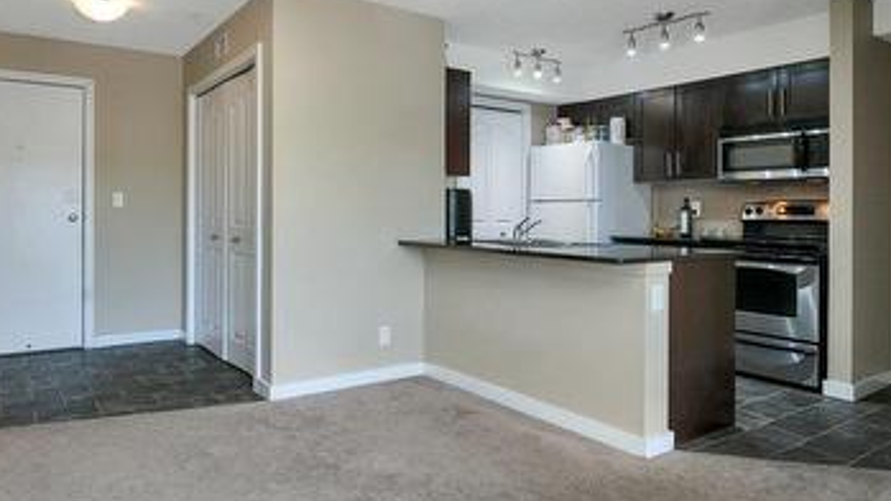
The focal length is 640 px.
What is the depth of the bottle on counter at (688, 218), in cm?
541.0
